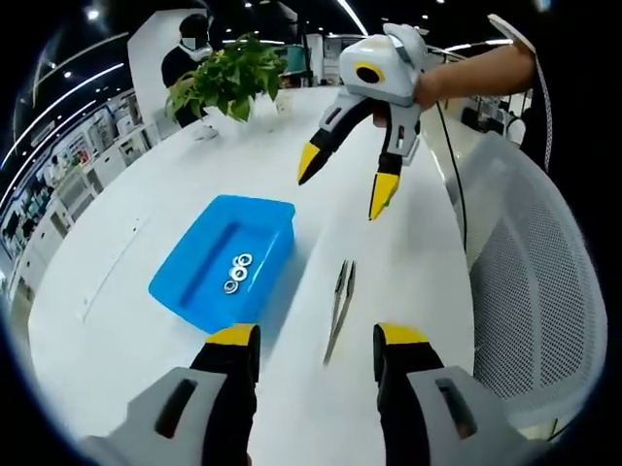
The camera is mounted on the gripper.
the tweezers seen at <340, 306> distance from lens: 21 cm
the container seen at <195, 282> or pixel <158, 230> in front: the container seen at <195, 282>
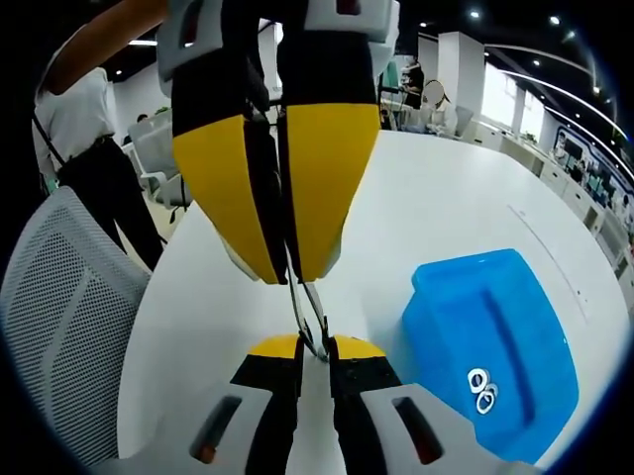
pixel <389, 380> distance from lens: 6 cm
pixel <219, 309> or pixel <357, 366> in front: pixel <357, 366>
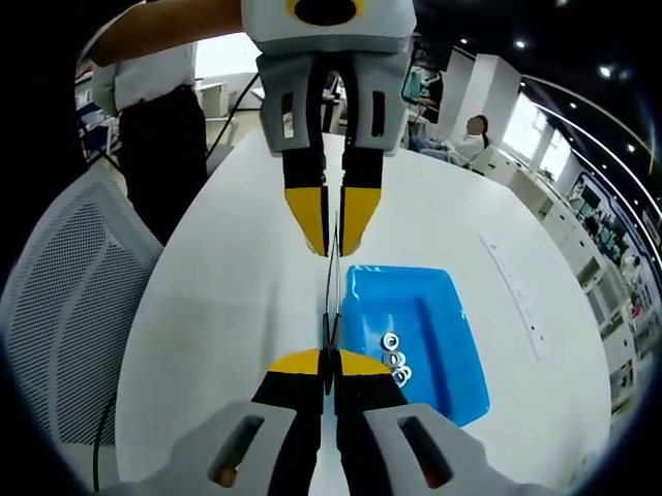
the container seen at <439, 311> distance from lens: 22 cm
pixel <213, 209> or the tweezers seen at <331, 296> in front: the tweezers seen at <331, 296>
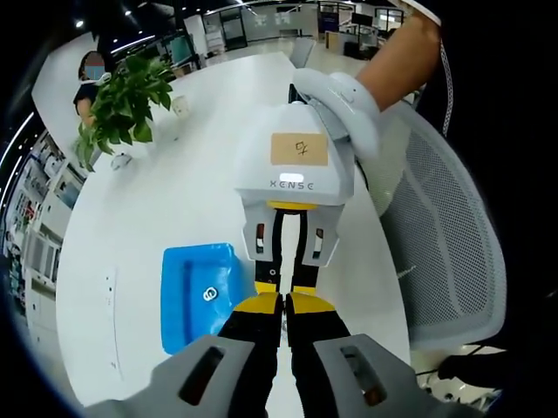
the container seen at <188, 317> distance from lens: 23 cm
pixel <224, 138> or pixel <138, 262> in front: pixel <138, 262>
